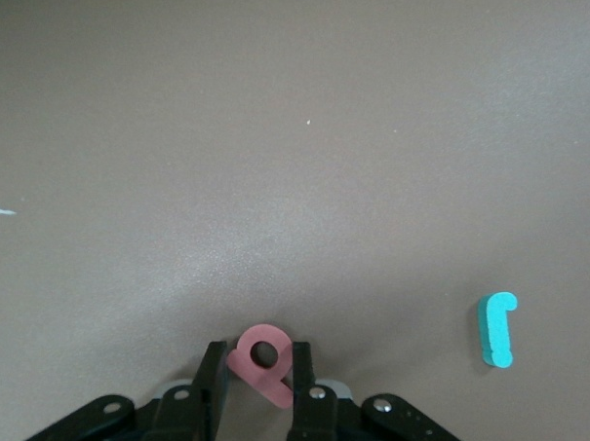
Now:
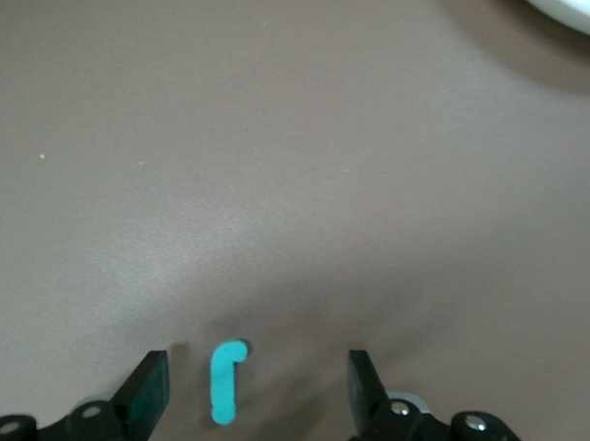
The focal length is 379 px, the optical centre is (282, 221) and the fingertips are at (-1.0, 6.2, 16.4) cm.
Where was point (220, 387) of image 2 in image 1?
[497, 334]
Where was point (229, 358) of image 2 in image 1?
[502, 307]
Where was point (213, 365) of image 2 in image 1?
[488, 314]
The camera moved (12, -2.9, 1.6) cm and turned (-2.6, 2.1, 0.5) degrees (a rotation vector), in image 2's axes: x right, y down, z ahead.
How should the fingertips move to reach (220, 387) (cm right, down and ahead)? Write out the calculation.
In image 1: (497, 334)
Lens distortion: small
With the camera's turn undone = (497, 334) rotated by (2.6, -2.1, -0.5) degrees = (477, 312)
Disparity in x = 477 − 220 = 257 px
Pixels from centre = 477 − 282 = 195 px
Depth = (focal length × move right − pixels from centre × move ahead) ÷ disparity = (379 × 12 − 195 × 1.6) ÷ 257 = (4548 − 312) ÷ 257 = 4236 ÷ 257 = 16.5 cm
Right of the camera = (x − centre x) × depth ÷ focal length = (220 − 282) × 16.5 ÷ 379 = -2.7 cm
Down from the camera = (y − centre y) × depth ÷ focal length = (387 − 221) × 16.5 ÷ 379 = 7.2 cm
Offset = (right, down, depth) − fingertips = (-2.7, 7.2, 16.5) − (-1.0, 6.2, 16.4) = (-1.7, 1.0, 0.1) cm
Would the fingertips close on that exact spot? maybe
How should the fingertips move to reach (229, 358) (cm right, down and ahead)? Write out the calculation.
In image 1: (502, 307)
Lens distortion: small
With the camera's turn undone = (502, 307) rotated by (2.6, -2.1, -0.5) degrees = (483, 286)
Disparity in x = 483 − 229 = 254 px
Pixels from centre = 483 − 282 = 201 px
Depth = (focal length × move right − pixels from centre × move ahead) ÷ disparity = (379 × 12 − 201 × 1.6) ÷ 254 = (4548 − 321.6) ÷ 254 = 4226.4 ÷ 254 = 16.6 cm
Right of the camera = (x − centre x) × depth ÷ focal length = (229 − 282) × 16.6 ÷ 379 = -2.3 cm
Down from the camera = (y − centre y) × depth ÷ focal length = (358 − 221) × 16.6 ÷ 379 = 6.0 cm
Offset = (right, down, depth) − fingertips = (-2.3, 6.0, 16.6) − (-1.0, 6.2, 16.4) = (-1.3, -0.2, 0.2) cm
Would the fingertips close on that exact spot? yes
